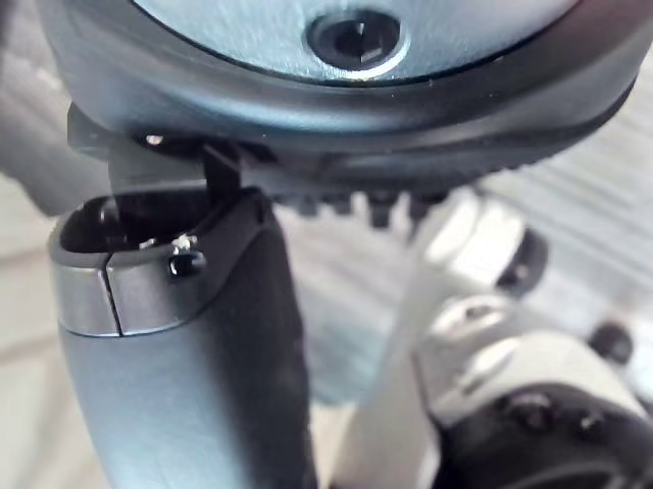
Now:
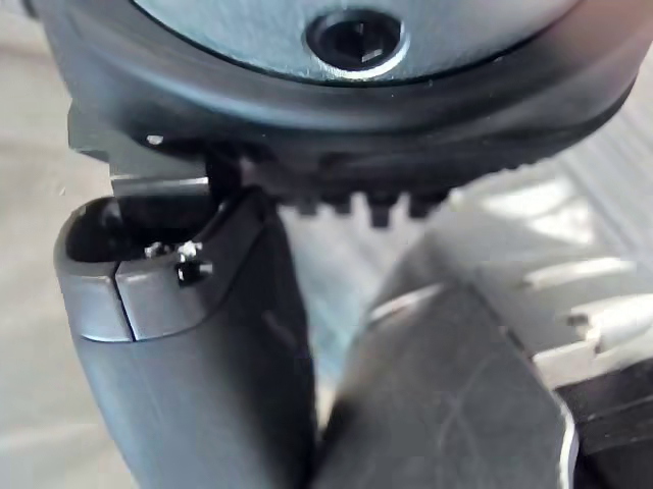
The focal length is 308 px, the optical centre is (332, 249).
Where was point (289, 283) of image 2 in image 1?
on the gripper
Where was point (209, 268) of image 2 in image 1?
moved
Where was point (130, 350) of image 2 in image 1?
moved
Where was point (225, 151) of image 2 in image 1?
on the gripper
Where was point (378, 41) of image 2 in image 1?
on the gripper
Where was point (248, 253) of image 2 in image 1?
on the gripper
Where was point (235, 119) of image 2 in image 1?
on the gripper
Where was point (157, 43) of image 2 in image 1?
on the gripper
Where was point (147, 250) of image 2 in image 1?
on the gripper
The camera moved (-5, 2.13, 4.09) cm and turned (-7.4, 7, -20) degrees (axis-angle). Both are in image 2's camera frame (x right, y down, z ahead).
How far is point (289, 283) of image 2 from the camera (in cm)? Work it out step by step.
In image 1: it moves with the camera, so can't triangulate
Depth ≈ 7.4 cm
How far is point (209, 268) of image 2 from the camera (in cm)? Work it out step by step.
In image 1: it moved, so can't triangulate
Depth ≈ 5.4 cm
